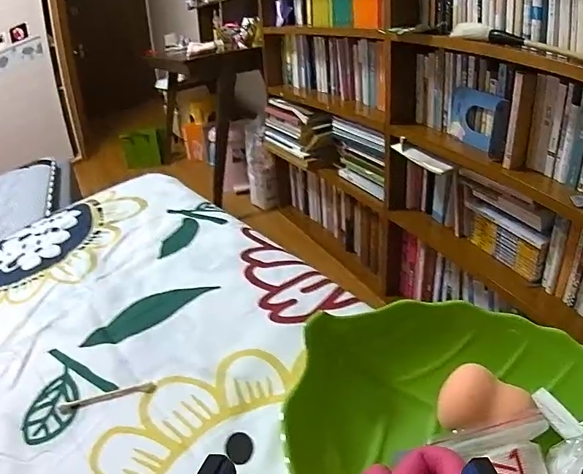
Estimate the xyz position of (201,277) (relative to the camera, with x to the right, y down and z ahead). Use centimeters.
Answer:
(-7.3, 3.1, 35.6)

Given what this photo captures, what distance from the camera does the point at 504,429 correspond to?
0.170 meters

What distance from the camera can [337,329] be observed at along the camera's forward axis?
23.1 cm

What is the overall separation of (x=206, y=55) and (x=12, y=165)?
7.462 ft

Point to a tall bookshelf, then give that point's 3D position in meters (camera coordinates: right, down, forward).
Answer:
(527, 144), at (0.464, -0.211, 0.814)

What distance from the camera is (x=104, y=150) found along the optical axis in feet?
11.111

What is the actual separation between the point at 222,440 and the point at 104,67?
16.514 ft

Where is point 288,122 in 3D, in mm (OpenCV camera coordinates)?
(-18, -428, 1637)

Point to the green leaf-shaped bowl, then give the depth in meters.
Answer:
(367, 363), 0.233 meters

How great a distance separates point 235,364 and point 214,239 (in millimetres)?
158

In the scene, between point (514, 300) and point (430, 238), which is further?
point (430, 238)

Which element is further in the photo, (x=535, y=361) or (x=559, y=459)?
(x=535, y=361)

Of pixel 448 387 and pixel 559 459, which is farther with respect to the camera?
pixel 448 387

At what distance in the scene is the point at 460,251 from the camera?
103.9 centimetres

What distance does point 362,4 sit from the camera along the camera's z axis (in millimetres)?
1213

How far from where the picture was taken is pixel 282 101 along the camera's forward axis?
65.99 inches

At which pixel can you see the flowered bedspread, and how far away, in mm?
(53,326), 322 mm

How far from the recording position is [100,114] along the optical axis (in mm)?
4450

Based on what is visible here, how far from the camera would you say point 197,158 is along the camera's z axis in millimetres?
2739

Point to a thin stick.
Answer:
(112, 395)

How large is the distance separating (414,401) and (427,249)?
40.06 inches
